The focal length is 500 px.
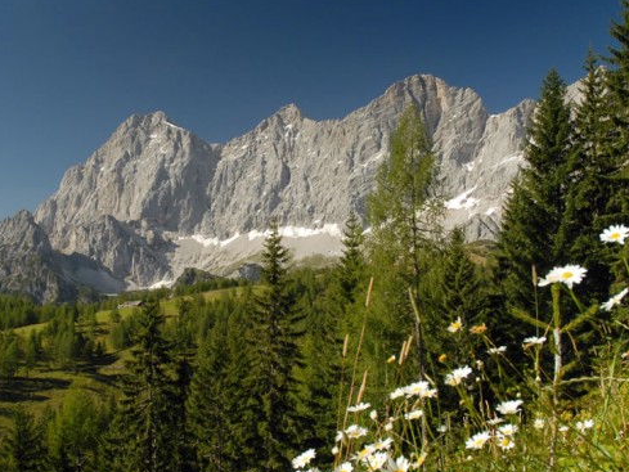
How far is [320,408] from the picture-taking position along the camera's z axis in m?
25.2

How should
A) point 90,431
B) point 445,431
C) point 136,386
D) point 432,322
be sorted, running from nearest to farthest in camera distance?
point 445,431, point 432,322, point 136,386, point 90,431

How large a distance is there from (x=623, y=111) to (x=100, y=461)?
1510 inches

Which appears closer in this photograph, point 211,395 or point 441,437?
point 441,437

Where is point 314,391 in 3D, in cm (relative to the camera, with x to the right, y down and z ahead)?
(-6, 815, 2592)

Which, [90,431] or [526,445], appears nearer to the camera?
[526,445]

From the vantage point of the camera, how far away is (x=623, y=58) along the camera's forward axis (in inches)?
993

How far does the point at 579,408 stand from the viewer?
487cm

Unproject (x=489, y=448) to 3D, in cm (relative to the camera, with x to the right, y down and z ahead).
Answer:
(98, 122, 294)

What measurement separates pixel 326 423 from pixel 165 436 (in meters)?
9.05

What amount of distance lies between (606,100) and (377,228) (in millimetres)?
14304

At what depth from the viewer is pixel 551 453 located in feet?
7.27

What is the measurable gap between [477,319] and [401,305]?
5.36 m

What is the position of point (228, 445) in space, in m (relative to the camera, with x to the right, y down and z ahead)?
(-4.48, 10.88, 25.00)

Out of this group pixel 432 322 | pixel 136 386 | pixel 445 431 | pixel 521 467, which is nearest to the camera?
pixel 521 467

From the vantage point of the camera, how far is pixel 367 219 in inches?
829

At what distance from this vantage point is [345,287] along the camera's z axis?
98.6 ft

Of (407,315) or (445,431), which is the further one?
(407,315)

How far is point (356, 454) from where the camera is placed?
2777 millimetres

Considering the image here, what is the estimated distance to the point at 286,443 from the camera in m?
23.2

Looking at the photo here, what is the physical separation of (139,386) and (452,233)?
17409mm

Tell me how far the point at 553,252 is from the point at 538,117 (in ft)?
24.4

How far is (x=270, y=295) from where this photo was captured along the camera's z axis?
79.5 ft
